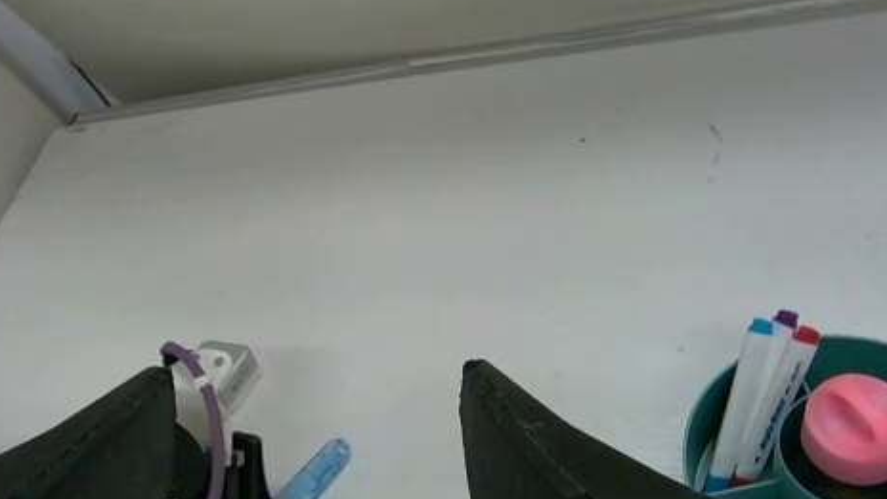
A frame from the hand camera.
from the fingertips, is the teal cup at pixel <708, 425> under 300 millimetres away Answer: Nope.
